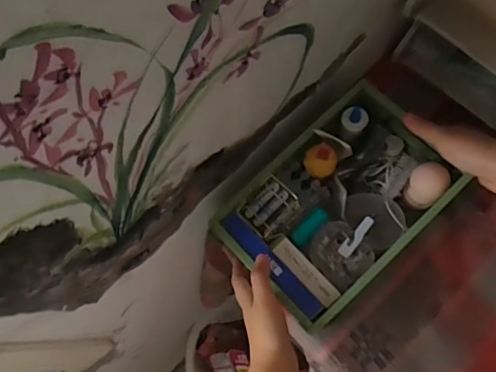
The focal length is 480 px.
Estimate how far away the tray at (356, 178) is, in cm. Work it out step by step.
Edge pixels: (403, 112), (247, 268)
Physical span ≈ 25.2 cm
Span in pixels = √((403 − 247)² + (268 − 112)²) = 221 px
Depth = focal length × physical span ÷ span in pixels = 480 × 25.2 ÷ 221 = 54.7 cm
